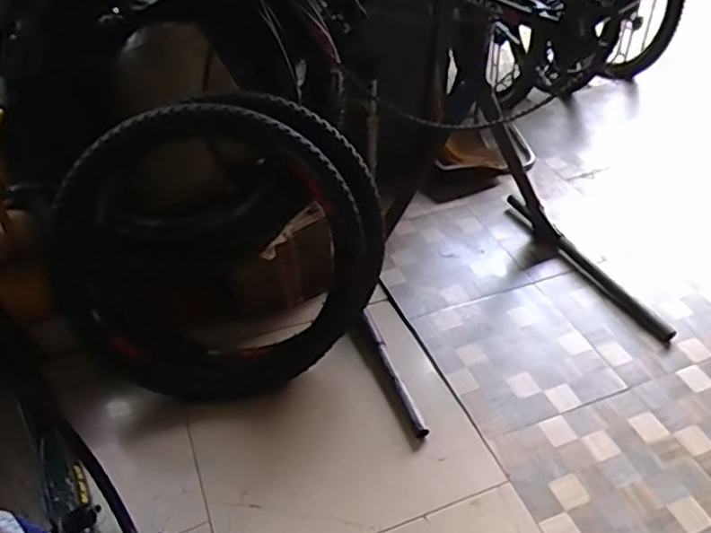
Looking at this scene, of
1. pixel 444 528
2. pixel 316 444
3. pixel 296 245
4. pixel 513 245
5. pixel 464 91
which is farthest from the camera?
pixel 464 91

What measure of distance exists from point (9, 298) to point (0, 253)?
4.27 inches

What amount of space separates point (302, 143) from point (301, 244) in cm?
36.1

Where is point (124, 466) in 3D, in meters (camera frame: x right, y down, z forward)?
(-0.524, 0.453, 1.404)

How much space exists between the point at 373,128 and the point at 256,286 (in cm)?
60.7

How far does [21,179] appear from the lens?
134.0cm

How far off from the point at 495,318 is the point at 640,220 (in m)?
0.764

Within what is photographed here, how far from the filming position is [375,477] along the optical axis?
131.2 cm

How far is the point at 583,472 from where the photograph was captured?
4.329 feet

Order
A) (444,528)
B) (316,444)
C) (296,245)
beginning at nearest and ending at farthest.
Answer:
(444,528)
(316,444)
(296,245)

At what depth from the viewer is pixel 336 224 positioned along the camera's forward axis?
140.5cm

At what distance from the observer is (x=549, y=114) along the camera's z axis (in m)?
2.515

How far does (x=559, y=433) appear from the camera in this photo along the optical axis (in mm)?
1384

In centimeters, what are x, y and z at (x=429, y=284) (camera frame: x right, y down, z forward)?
(20.9, 5.2, 174.5)

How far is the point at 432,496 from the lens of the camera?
1.277 metres

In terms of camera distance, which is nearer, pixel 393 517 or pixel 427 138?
pixel 393 517

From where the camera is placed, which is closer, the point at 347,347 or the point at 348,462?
the point at 348,462

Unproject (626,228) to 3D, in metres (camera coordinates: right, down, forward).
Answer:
(0.876, -0.123, 2.003)

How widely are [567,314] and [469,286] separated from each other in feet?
0.889

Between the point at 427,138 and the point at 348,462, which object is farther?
the point at 427,138

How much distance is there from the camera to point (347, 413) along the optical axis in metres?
1.412

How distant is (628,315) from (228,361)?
1.055 m

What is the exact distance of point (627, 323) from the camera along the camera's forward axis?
1.645 m
